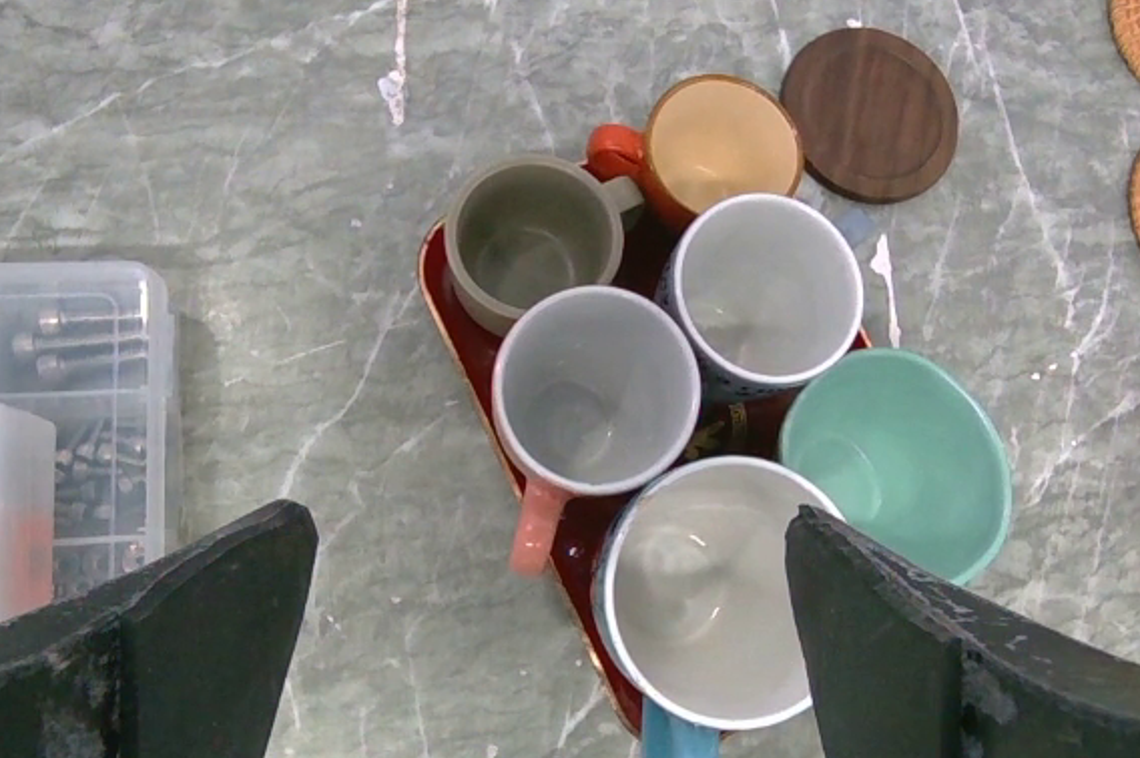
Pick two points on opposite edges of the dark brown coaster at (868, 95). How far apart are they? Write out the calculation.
True span ~ 8.9 cm
Edges: (841, 29), (907, 197)
Span in pixels = sqrt((907 - 841)**2 + (197 - 29)**2) = 180 px
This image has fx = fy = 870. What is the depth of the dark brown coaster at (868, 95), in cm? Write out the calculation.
Distance = focal length * true span / span in pixels = 870 * 8.9 / 180 = 43.0 cm
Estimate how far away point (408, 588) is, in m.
0.35
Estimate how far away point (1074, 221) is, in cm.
42.7
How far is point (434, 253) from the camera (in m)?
0.36
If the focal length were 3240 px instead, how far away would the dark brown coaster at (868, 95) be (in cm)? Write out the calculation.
Distance = focal length * true span / span in pixels = 3240 * 8.9 / 180 = 160.2 cm
